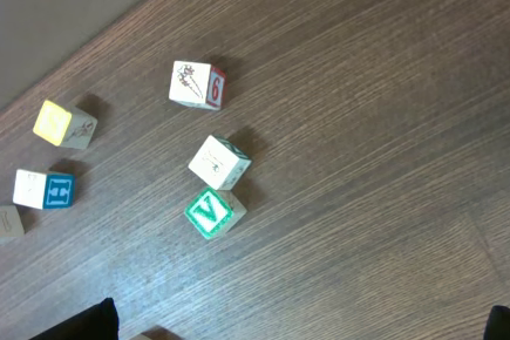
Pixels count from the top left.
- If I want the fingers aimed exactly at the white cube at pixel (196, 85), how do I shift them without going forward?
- 7.9 centimetres to the left and 2.1 centimetres up to line up with the white cube at pixel (196, 85).
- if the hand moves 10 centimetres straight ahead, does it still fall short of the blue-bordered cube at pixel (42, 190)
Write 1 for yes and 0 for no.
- 1
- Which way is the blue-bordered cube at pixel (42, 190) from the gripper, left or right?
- The blue-bordered cube at pixel (42, 190)? left.
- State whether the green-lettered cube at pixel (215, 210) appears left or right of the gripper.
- I'd say left.
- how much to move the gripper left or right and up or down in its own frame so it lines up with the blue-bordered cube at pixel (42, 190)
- To center the blue-bordered cube at pixel (42, 190) on the tool axis, the gripper moves 21.4 centimetres to the left and 6.2 centimetres down.
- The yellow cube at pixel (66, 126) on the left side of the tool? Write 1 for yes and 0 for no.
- 1
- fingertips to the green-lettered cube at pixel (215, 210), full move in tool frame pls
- The TCP reaches the green-lettered cube at pixel (215, 210) after a tool-frame translation of 6.4 centimetres to the left, 6.2 centimetres down and 17.4 centimetres forward.
